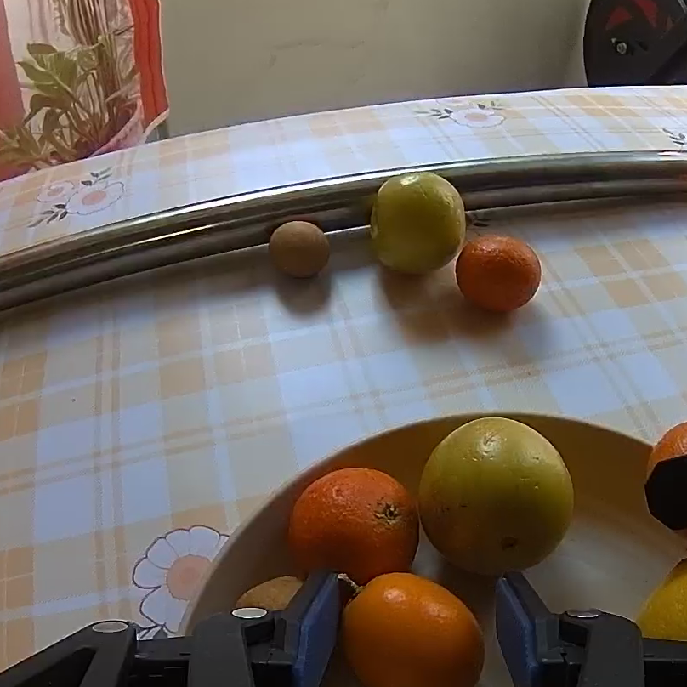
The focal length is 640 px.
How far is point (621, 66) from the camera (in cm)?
113.4
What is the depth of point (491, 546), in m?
0.177
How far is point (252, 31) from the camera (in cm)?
109.7
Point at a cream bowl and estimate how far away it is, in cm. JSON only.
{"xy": [605, 447], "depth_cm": 20.8}
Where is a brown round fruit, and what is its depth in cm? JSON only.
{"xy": [299, 249], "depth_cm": 28.0}
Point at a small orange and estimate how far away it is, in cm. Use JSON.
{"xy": [411, 643], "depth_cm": 14.6}
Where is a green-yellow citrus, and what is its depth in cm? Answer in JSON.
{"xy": [495, 494], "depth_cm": 17.3}
